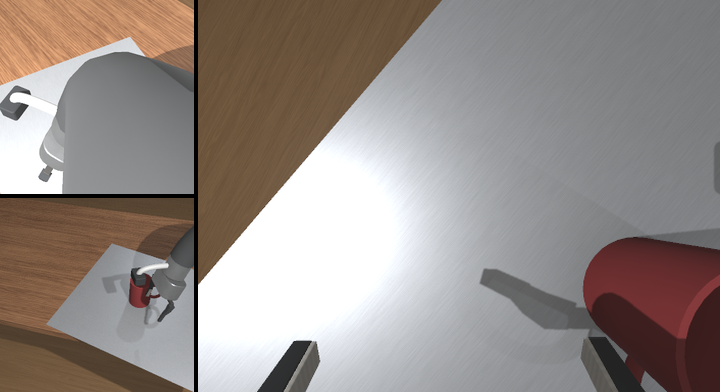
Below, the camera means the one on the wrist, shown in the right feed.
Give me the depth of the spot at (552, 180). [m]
0.200 m
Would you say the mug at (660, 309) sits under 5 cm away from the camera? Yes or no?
No
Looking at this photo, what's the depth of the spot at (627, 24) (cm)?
20.2 cm
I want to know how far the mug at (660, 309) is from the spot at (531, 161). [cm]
11.1 cm
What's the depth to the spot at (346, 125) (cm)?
20.8 cm
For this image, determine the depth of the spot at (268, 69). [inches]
36.5 in
